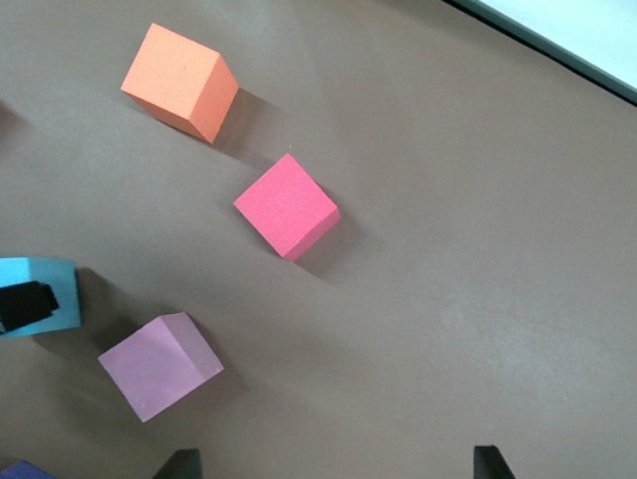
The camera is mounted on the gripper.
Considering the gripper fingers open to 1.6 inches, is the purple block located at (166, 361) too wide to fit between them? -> yes
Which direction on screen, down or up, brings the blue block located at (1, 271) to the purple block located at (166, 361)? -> down
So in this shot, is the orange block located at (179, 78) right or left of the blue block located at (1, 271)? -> right
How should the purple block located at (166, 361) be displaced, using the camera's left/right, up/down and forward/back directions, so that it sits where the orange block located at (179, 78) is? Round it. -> 0 inches right, 9 inches up and 0 inches forward
